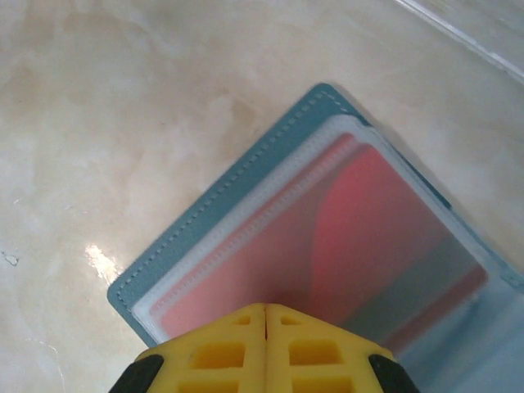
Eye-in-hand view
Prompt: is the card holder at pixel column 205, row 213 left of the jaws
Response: yes

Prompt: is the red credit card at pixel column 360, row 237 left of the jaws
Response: no

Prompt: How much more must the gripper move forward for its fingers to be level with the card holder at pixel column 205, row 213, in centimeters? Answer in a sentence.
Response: The fingertips would come level with the card holder at pixel column 205, row 213 after a forward move of 3.0 centimeters.

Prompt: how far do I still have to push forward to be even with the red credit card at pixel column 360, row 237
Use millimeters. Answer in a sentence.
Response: Counting only the direction the gripper points, the red credit card at pixel column 360, row 237 is ahead of the jaw tips by 19 millimeters.

